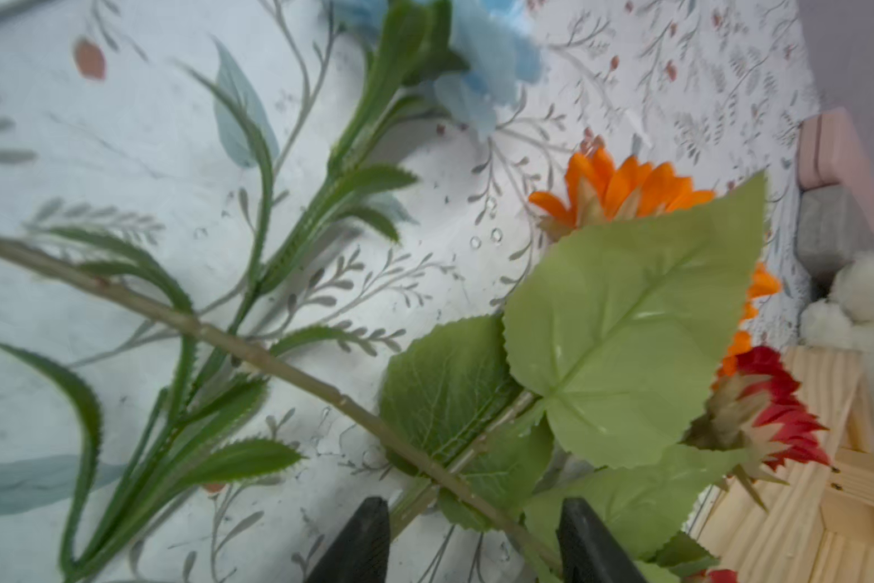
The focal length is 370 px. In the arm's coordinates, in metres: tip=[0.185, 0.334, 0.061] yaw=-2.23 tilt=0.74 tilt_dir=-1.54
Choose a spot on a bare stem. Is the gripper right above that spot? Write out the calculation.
Bare stem: pixel (208, 332)
Where the gripper would land: (410, 466)
Offset right in the image ≈ -0.056 m
Offset up in the image ≈ 0.043 m
Image right, in the arm's axes = (cos(yaw), sin(yaw)) = (cos(-2.23), sin(-2.23)) = (-0.612, -0.790)
Image up, in the arm's axes = (-sin(yaw), cos(yaw)) = (0.790, -0.612)
Move = offset right · image right + offset up · image up = -0.056 · (-0.612, -0.790) + 0.043 · (0.790, -0.612) = (0.068, 0.018) m
New position = tip + move = (0.185, 0.334) + (0.068, 0.018) = (0.253, 0.352) m
Distance to move = √(0.068² + 0.018²) = 0.070 m
Lined up (within 0.02 m)? 0.070 ≥ 0.02, so no
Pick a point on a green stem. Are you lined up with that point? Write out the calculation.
Green stem: pixel (71, 581)
Where the gripper would land: (410, 466)
Offset right in the image ≈ -0.083 m
Offset up in the image ≈ -0.012 m
Image right, in the arm's axes = (cos(yaw), sin(yaw)) = (cos(-2.23), sin(-2.23)) = (-0.612, -0.790)
Image up, in the arm's axes = (-sin(yaw), cos(yaw)) = (0.790, -0.612)
Move = offset right · image right + offset up · image up = -0.083 · (-0.612, -0.790) + (-0.012) · (0.790, -0.612) = (0.041, 0.073) m
New position = tip + move = (0.185, 0.334) + (0.041, 0.073) = (0.226, 0.407) m
Distance to move = √(0.041² + 0.073²) = 0.084 m
Lined up (within 0.02 m)? 0.084 ≥ 0.02, so no
